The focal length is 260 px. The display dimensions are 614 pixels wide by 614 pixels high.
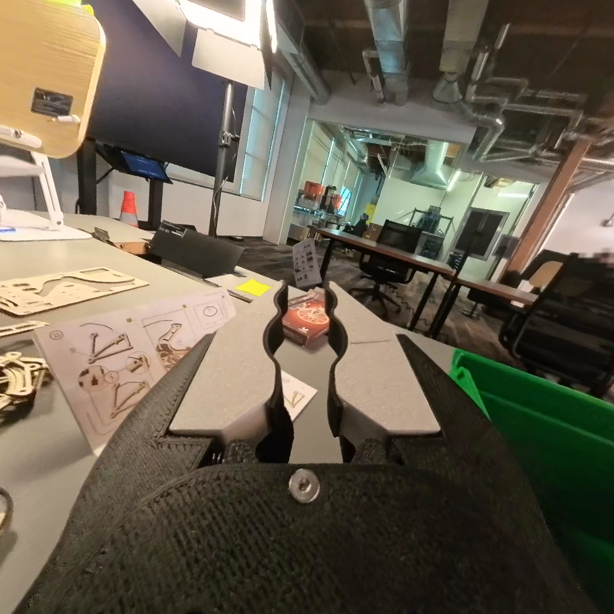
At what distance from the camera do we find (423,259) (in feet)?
7.373

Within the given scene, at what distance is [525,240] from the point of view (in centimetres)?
398.1

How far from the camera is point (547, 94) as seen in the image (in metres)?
3.368

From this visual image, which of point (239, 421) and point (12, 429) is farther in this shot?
point (12, 429)

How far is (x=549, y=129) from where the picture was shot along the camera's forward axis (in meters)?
3.780

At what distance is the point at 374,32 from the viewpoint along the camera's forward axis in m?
2.751

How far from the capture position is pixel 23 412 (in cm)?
17.6

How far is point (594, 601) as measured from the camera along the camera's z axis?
15.9 cm

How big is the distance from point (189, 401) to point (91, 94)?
0.605 metres

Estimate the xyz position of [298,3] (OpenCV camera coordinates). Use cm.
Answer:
(-9.8, -363.2, 308.8)

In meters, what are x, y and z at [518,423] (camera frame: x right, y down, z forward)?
(0.164, 0.090, 0.199)

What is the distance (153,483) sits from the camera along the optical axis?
0.177 ft

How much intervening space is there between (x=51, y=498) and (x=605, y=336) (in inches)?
86.45

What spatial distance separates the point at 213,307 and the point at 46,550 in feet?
0.642

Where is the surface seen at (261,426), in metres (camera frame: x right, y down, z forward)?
(-0.013, 0.033, 0.071)

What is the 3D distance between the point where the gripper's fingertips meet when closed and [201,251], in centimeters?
53.4

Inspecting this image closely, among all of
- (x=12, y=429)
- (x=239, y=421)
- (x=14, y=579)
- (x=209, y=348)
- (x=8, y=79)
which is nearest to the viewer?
(x=239, y=421)

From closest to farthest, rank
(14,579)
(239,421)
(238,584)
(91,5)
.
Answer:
(238,584), (239,421), (14,579), (91,5)

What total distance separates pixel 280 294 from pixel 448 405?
7.9cm

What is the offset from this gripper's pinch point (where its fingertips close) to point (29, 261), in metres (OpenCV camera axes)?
(-0.412, -0.055, 0.229)

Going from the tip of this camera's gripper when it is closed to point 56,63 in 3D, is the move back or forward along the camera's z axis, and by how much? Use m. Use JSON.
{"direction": "forward", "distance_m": 0.266}

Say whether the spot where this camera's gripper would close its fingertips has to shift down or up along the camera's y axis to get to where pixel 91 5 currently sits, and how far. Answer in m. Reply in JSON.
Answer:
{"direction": "up", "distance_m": 1.315}

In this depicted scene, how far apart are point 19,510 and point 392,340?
20.1 centimetres

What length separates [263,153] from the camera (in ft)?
15.749

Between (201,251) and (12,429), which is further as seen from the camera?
(201,251)

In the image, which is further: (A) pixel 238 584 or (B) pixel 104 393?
(B) pixel 104 393

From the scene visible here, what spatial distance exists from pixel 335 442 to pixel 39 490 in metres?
0.188
